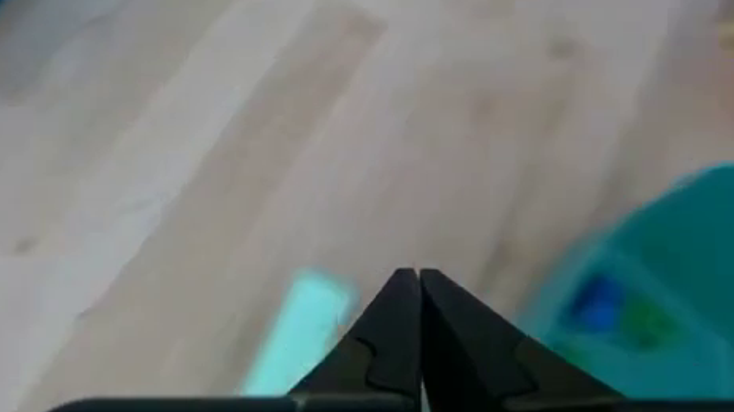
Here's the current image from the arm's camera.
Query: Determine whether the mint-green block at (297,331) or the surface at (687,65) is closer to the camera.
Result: The mint-green block at (297,331).
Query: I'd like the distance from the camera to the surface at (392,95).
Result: Approx. 34.6 cm.
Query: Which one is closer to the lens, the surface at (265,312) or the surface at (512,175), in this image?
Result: The surface at (265,312).
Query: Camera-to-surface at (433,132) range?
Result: Approx. 34.6 cm.
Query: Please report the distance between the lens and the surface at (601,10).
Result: Approx. 39.6 cm.
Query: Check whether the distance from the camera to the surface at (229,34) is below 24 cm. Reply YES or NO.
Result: NO.
